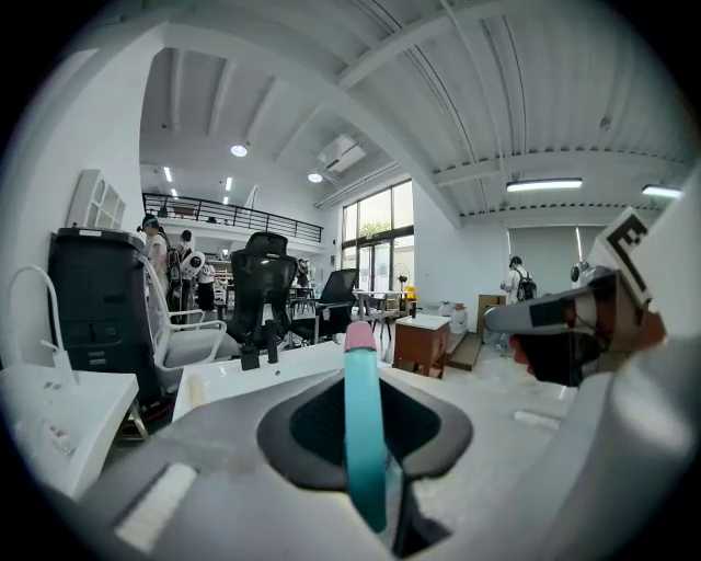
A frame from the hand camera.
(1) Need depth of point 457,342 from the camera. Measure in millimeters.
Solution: 2490 millimeters.
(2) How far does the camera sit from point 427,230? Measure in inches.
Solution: It's roughly 158.7 inches from the lens.
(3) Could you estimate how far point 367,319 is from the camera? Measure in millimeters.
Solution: About 1859 millimeters from the camera.
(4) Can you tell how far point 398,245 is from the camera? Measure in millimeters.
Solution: Estimated at 4851 millimeters.
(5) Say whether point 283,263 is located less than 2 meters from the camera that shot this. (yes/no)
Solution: Yes
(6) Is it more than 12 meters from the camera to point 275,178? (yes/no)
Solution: No
